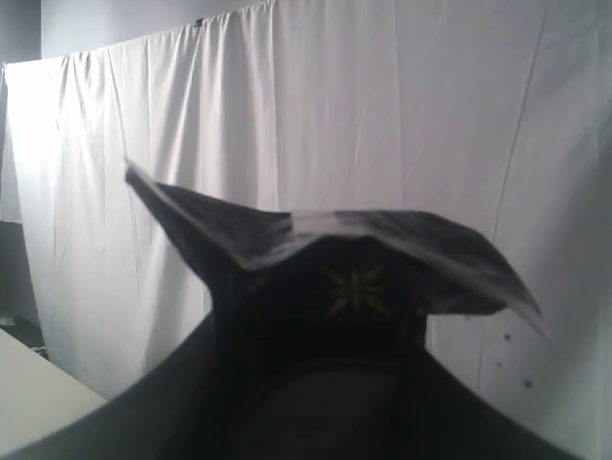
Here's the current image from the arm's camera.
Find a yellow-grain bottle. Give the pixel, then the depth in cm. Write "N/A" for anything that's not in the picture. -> N/A
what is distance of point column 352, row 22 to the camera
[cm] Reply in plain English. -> The distance from the camera to point column 352, row 22 is 67.0 cm.
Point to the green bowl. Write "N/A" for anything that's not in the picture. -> N/A
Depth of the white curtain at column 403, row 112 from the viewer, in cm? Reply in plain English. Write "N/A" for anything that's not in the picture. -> From the viewpoint of this photo, the white curtain at column 403, row 112 is 63.9 cm away.
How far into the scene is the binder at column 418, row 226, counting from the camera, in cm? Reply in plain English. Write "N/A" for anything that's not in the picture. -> N/A
